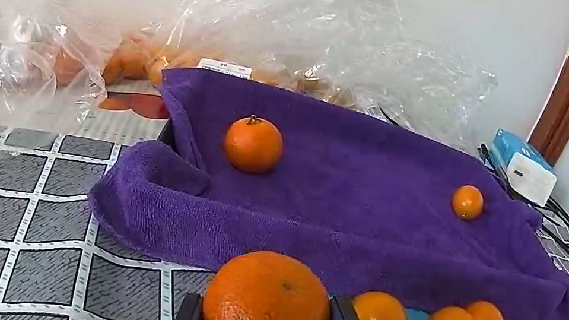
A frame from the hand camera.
Q1. Suppose the image is cut down the middle and the two halves trade places. Would the smaller orange fruit at (488,319) then sit in the right-hand half?
A1. no

Q2. Suppose a toss meant for the small orange fruit at (254,143) hit the smaller orange fruit at (488,319) instead. Did it go wide to the left or right of the target, as seen by the camera?
A2. right

Q3. If you rotated this photo by 180 degrees, would the smaller orange fruit at (488,319) be the lower of the two, compared with the small orange fruit at (254,143)?
A3. no

Q4. Pulling a blind down over this picture from the top, which disappears first: the smaller orange fruit at (488,319) or the small orange fruit at (254,143)?
A4. the small orange fruit

